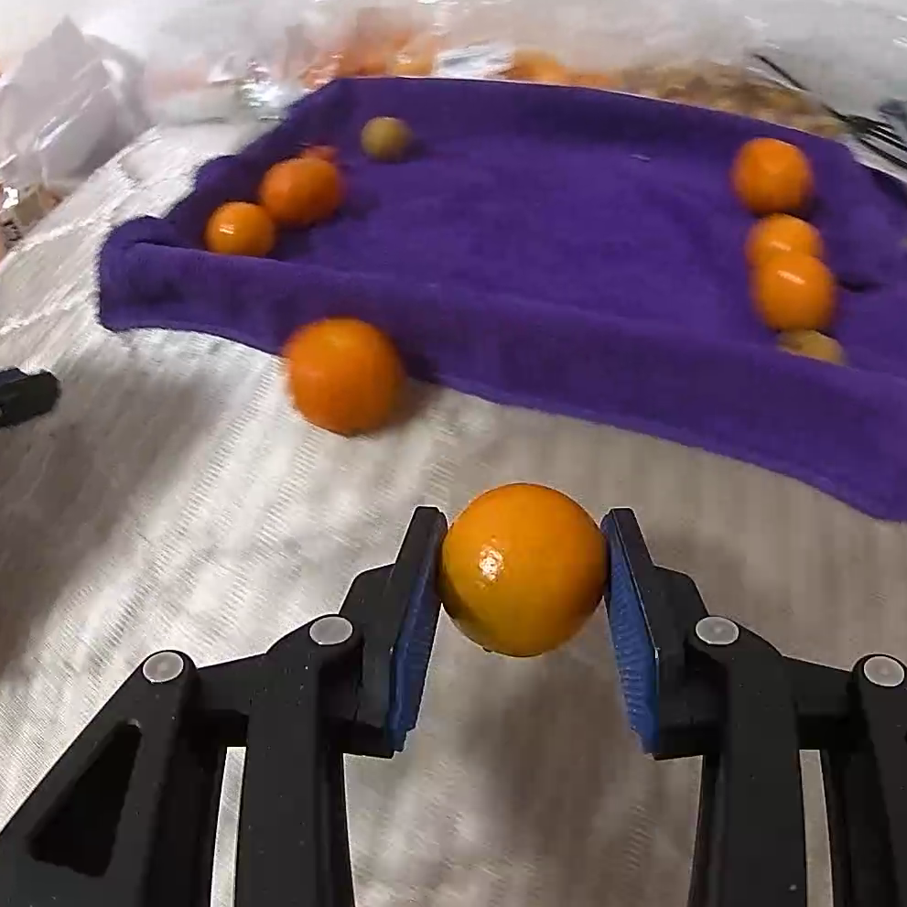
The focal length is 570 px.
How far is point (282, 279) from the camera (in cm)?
18.8
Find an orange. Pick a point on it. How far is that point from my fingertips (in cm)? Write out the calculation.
Where the fingertips would meet: pixel (527, 535), depth ≈ 12.9 cm
Orange: pixel (523, 570), depth ≈ 9.7 cm
Forward = object depth − fingertip depth = 9.7 − 12.9 = -3.2 cm
Right of the fingertips ≈ -0.1 cm
Down from the fingertips ≈ -0.2 cm
Straight-line distance = √(forward² + right² + down²) = √((-3.2)² + (-0.1)² + (-0.2)²) = 3.2 cm
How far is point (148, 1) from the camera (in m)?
0.437
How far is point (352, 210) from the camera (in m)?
0.271
